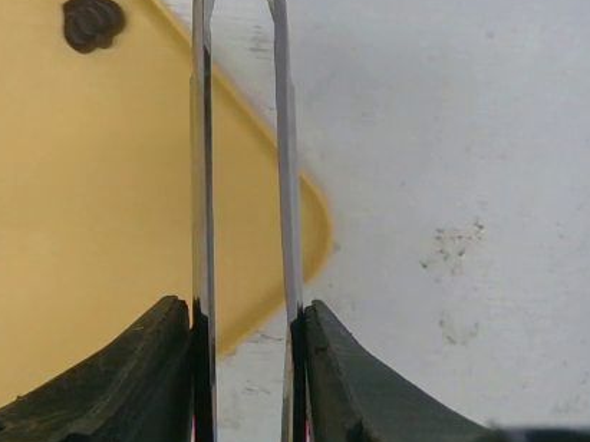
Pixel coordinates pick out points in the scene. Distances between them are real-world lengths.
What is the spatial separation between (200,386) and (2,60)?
200mm

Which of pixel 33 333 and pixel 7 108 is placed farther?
pixel 33 333

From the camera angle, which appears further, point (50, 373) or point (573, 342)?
point (573, 342)

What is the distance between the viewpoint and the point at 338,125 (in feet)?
0.985

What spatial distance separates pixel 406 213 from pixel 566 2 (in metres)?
0.126

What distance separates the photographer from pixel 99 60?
0.273 m

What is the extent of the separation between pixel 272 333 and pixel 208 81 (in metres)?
0.130

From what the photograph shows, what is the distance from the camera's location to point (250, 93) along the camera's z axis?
0.289 m

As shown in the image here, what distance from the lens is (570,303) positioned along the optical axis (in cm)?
34.7

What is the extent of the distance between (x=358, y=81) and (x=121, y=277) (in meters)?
0.147

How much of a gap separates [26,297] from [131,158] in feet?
0.278

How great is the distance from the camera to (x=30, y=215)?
28.3 centimetres

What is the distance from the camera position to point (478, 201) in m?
0.323

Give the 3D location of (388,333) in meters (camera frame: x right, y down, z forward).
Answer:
(0.049, 0.060, 0.332)

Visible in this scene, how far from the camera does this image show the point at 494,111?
1.027ft

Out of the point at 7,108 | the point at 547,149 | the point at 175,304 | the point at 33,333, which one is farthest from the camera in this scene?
the point at 547,149

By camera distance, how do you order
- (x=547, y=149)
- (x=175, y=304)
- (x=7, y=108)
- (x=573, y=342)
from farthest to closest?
(x=573, y=342), (x=547, y=149), (x=7, y=108), (x=175, y=304)

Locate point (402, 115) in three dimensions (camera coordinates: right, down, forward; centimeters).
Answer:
(5.2, -5.1, 30.5)

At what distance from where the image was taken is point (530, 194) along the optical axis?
32.7cm

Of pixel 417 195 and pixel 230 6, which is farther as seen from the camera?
pixel 417 195

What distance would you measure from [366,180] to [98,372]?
229mm

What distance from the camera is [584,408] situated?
36.7cm

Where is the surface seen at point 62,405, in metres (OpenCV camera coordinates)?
(-0.031, 0.025, 0.081)
